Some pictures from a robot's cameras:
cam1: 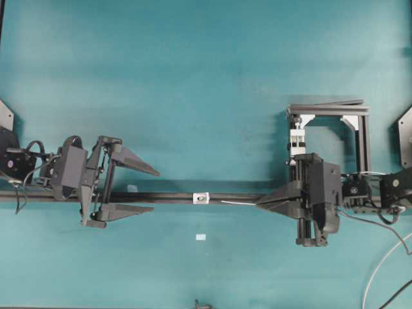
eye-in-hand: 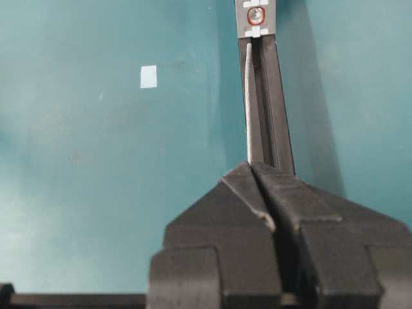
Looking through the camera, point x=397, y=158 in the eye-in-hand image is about 220 millimeters away.
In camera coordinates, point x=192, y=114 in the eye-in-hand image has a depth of 252 millimeters.
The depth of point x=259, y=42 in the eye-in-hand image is 225 millimeters.
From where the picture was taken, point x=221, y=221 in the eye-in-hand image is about 87 millimeters away.
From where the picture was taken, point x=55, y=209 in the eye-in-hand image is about 236 millimeters away.
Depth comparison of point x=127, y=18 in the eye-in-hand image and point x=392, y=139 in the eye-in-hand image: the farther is point x=127, y=18 in the eye-in-hand image.
